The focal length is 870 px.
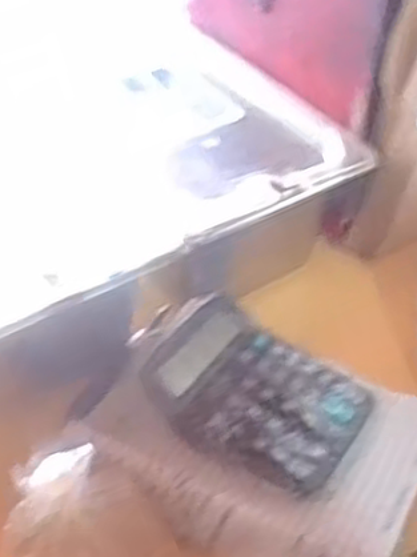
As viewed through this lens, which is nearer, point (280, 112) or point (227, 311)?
point (227, 311)

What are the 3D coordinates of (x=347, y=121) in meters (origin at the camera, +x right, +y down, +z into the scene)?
(0.104, -0.116, 0.660)

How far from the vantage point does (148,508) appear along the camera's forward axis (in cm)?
47.8

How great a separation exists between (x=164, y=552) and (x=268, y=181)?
0.25 m

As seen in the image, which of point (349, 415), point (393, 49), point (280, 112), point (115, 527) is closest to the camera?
point (115, 527)

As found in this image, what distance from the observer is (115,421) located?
1.715 ft

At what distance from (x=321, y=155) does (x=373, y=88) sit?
61mm

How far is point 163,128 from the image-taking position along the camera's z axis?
2.330ft

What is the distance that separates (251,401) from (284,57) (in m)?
0.29

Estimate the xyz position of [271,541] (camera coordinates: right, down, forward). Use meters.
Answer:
(0.035, 0.146, 0.474)

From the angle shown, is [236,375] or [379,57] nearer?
[236,375]

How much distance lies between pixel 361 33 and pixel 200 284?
21.1cm

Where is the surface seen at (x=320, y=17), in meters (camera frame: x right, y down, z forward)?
(0.082, -0.188, 0.652)

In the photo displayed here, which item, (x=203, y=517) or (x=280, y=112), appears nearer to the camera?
(x=203, y=517)

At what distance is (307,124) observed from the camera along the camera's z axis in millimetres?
654

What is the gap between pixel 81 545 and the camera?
460mm

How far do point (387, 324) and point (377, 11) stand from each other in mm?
238

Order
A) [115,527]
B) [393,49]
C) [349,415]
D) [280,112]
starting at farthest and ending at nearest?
[280,112]
[393,49]
[349,415]
[115,527]

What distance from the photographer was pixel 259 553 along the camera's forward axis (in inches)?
18.54

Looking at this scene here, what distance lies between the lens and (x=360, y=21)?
2.065 feet

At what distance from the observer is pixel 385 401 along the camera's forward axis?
1.851 feet

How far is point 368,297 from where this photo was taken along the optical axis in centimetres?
70.1

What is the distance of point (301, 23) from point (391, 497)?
357mm
